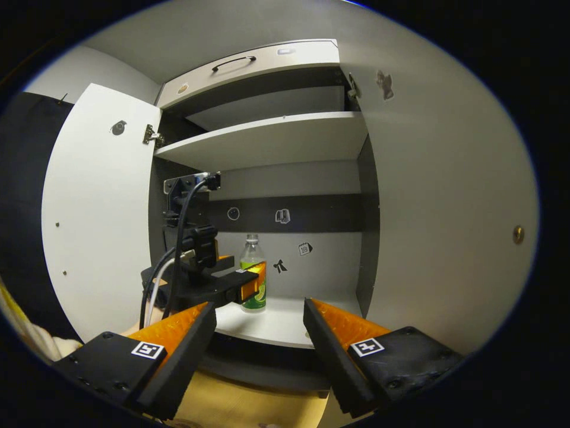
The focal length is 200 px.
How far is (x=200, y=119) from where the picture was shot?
49.3 centimetres

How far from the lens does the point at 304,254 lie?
0.547m

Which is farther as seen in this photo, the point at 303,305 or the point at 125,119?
the point at 303,305

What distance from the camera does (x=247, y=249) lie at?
0.418 metres

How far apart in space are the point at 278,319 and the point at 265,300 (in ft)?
0.212

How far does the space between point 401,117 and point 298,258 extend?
1.613 ft

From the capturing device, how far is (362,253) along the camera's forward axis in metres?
0.484

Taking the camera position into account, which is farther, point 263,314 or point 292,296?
point 292,296

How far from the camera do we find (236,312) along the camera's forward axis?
1.333 feet

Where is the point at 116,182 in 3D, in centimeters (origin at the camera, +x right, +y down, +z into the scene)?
(-33.8, -7.9, 27.1)

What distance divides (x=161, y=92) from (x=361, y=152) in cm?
60.3

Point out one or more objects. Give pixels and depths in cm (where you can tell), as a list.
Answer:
- handled drawer (243, 64)
- bottle (253, 257): 41.1 cm

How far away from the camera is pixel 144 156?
1.108 ft

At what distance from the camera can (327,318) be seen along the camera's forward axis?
110 millimetres

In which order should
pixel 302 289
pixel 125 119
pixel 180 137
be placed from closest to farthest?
1. pixel 125 119
2. pixel 180 137
3. pixel 302 289

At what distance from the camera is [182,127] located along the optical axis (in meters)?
0.462

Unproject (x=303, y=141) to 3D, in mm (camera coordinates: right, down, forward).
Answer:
(44, -179, 391)

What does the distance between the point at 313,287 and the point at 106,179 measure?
626 mm
